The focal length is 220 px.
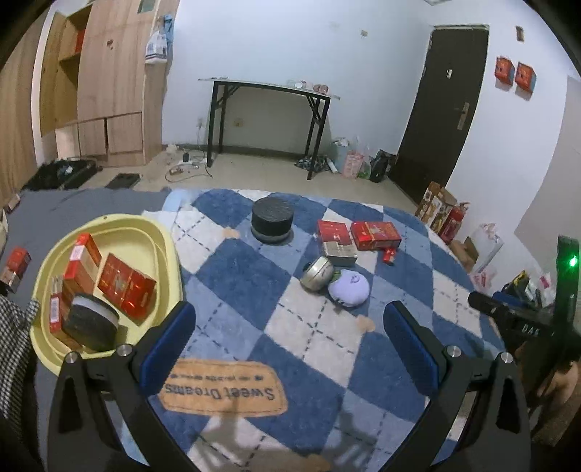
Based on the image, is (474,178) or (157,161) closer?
(474,178)

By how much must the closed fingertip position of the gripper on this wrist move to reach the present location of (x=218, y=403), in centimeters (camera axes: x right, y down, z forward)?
(-7.4, 14.0, 5.4)

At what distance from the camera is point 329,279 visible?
0.991ft

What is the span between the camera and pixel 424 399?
20.2 cm

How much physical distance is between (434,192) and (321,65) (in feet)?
4.720

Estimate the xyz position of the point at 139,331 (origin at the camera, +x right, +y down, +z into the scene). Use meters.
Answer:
(-0.185, 0.115, 0.219)

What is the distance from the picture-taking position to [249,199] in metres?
0.453

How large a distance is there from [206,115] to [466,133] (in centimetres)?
225.1

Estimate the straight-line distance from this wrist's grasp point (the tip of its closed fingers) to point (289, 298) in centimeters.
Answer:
18.1

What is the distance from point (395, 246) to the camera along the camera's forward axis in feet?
1.315

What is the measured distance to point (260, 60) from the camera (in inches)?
57.41

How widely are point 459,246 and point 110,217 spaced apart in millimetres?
1625

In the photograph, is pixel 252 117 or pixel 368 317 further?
pixel 252 117

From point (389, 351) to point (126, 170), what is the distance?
78.21 inches

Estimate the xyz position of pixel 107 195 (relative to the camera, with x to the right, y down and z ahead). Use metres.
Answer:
(-0.419, -0.104, 0.388)

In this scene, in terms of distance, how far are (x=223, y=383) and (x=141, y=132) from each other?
6.085 feet

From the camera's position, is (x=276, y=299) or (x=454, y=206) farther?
(x=454, y=206)

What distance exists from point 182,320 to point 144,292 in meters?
0.187

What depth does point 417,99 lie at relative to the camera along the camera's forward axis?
1.718m

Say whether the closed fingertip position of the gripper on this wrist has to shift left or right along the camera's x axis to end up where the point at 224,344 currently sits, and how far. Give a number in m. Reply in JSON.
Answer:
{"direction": "left", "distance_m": 0.075}

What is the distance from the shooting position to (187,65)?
4.497 feet

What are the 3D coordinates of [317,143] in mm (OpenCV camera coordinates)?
(222, -732, 1584)

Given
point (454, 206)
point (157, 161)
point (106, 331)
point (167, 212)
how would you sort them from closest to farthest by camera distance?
point (106, 331), point (167, 212), point (454, 206), point (157, 161)

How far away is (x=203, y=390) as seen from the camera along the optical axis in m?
0.192

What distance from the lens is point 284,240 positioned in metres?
0.383

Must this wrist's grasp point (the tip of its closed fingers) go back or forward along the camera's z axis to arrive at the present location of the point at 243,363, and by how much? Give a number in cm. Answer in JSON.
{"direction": "forward", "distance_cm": 9.7}

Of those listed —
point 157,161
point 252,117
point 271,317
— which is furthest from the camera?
point 252,117
